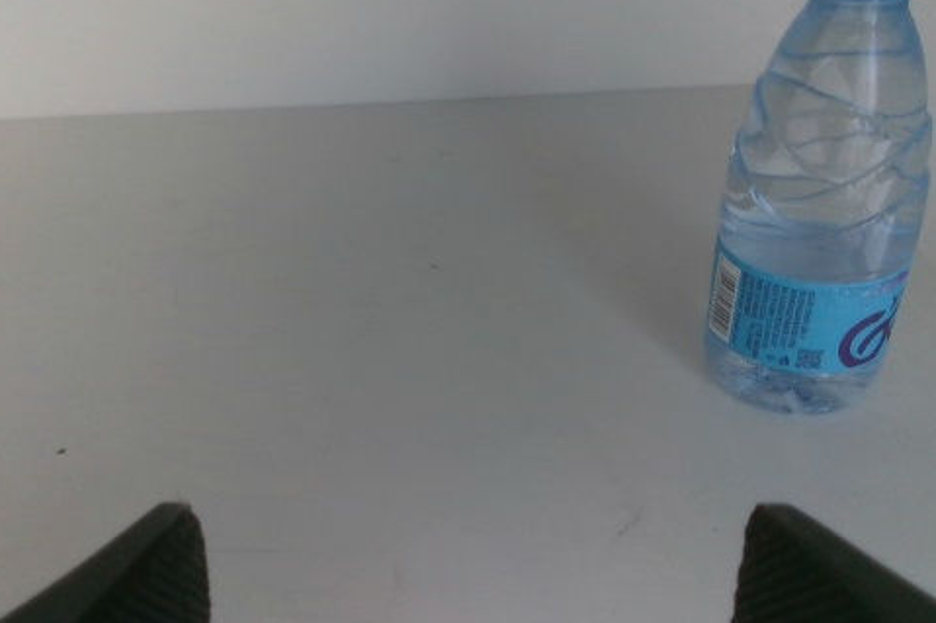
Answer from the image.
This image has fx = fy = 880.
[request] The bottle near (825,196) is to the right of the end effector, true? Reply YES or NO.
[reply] YES
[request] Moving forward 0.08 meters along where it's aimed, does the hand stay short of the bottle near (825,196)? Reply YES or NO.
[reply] YES
